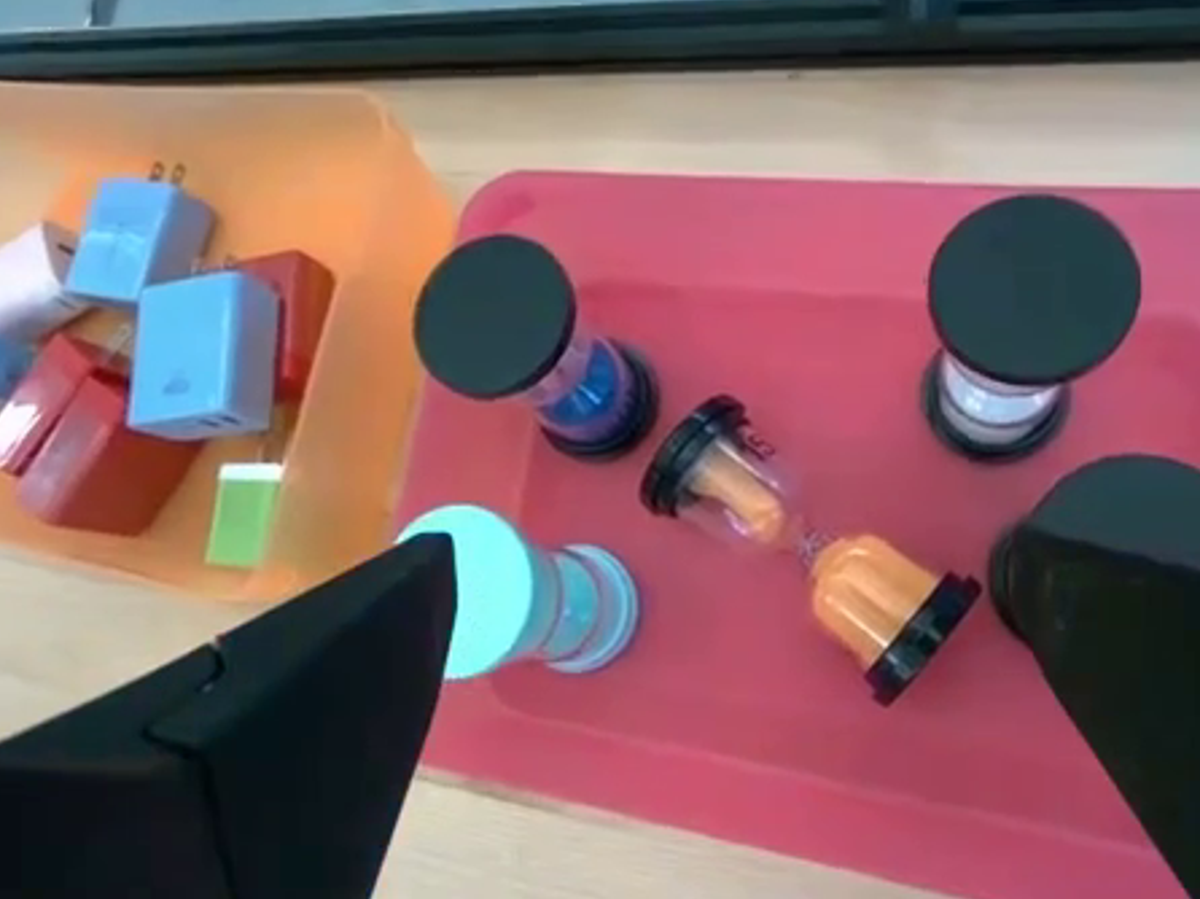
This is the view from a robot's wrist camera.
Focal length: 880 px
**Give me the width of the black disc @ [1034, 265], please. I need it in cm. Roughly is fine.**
5 centimeters.

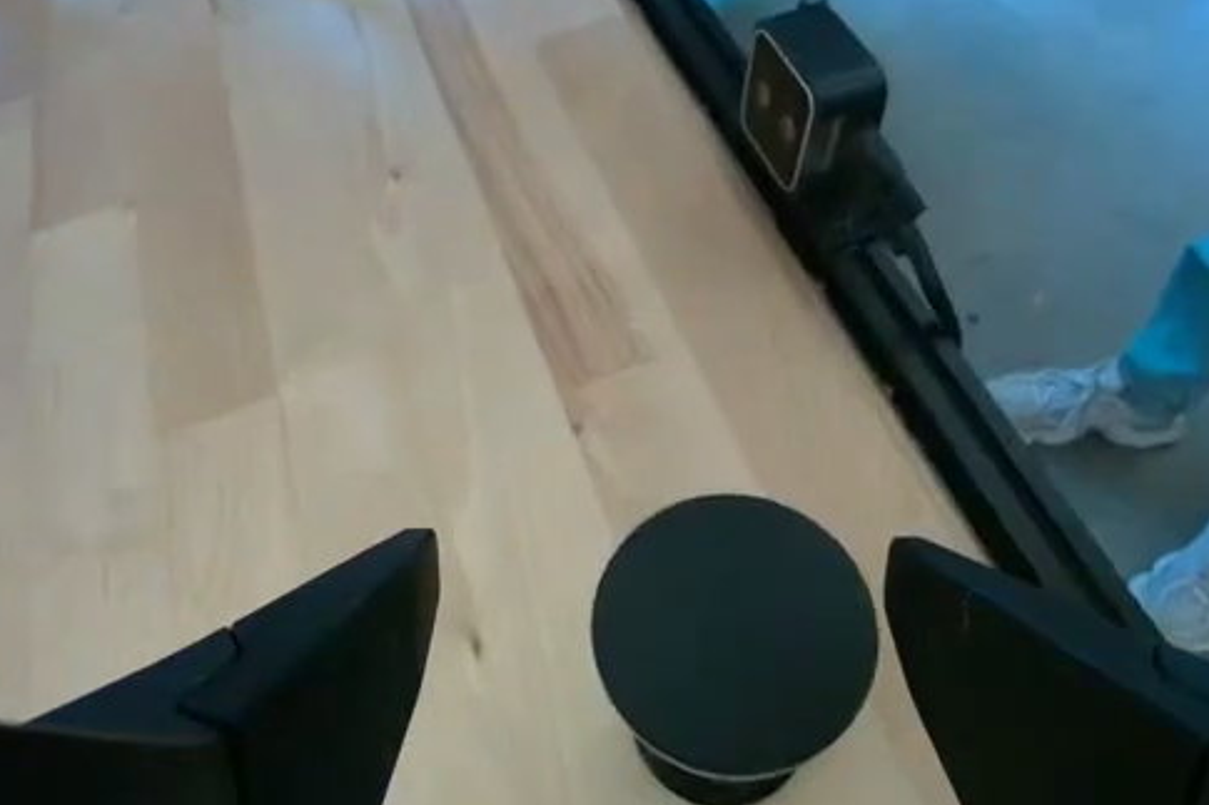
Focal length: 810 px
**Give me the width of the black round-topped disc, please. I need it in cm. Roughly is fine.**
4 centimeters.

